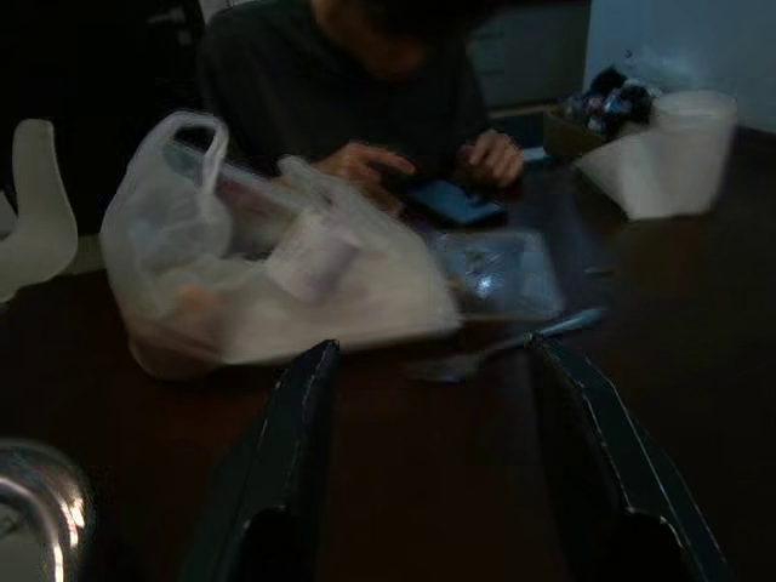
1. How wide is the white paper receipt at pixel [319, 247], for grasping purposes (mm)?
50 mm.
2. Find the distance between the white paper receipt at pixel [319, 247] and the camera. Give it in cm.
34.2 cm.
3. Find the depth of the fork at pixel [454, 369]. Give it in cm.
36.5 cm.
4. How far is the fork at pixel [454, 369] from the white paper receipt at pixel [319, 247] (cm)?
13.1 cm.
